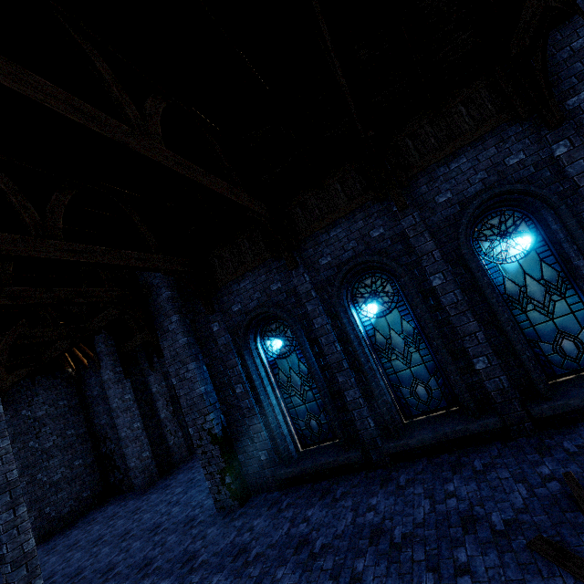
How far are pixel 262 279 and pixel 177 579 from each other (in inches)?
270

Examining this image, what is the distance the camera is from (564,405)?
5344mm

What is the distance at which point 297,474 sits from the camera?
7426mm

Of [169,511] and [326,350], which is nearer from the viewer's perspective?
[326,350]

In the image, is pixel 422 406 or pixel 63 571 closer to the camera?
pixel 422 406

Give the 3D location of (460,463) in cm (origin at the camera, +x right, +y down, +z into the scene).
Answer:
(339, 345, 588)

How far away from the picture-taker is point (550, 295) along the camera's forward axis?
19.8ft

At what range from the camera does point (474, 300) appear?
245 inches

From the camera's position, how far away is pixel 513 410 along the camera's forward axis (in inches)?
232

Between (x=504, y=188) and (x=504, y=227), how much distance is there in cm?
95

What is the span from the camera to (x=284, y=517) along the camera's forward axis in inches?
261

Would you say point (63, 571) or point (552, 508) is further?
point (63, 571)

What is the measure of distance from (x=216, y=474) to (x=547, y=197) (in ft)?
33.6

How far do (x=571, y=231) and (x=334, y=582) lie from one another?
7.23 meters

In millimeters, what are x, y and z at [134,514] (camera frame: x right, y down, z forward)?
(-6001, 8471, 11133)

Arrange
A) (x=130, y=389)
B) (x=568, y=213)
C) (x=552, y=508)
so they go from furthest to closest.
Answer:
1. (x=130, y=389)
2. (x=568, y=213)
3. (x=552, y=508)

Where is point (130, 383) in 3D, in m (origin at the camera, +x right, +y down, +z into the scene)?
(-8.68, 4.94, 15.74)

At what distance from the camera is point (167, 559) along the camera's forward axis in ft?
22.9

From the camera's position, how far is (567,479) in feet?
14.0

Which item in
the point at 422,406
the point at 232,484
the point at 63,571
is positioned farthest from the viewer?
the point at 63,571

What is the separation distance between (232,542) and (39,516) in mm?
12328

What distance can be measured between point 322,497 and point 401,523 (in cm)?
228

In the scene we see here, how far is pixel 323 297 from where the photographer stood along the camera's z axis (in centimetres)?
755
